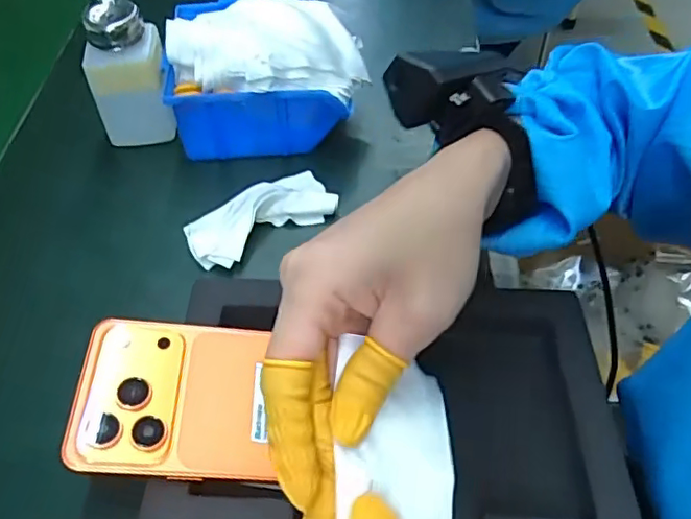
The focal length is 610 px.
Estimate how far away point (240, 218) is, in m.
0.414
